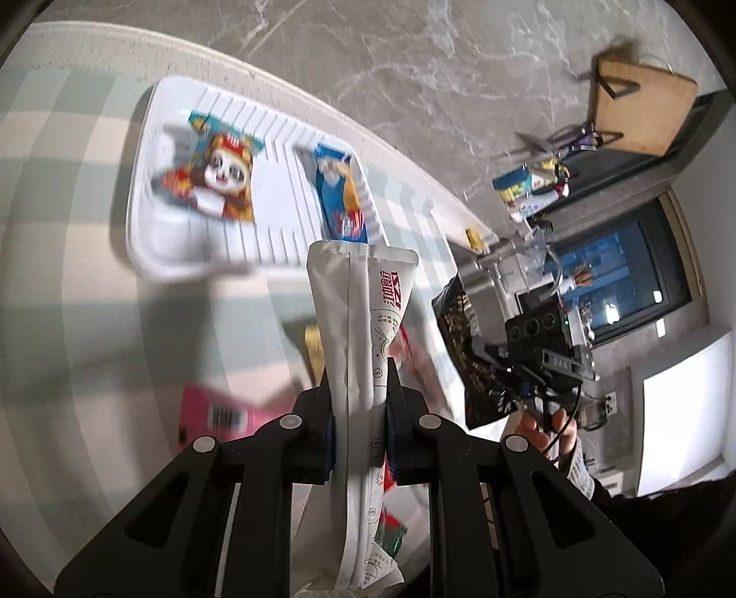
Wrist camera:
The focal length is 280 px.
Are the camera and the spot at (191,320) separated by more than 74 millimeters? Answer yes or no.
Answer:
Yes
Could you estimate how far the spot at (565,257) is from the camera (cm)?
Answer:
That's 166.1 centimeters.
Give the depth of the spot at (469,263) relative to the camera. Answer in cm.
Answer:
I'd say 103.9 centimeters.
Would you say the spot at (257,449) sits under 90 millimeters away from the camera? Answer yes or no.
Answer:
Yes
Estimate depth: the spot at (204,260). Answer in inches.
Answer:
Depth: 7.3 inches.
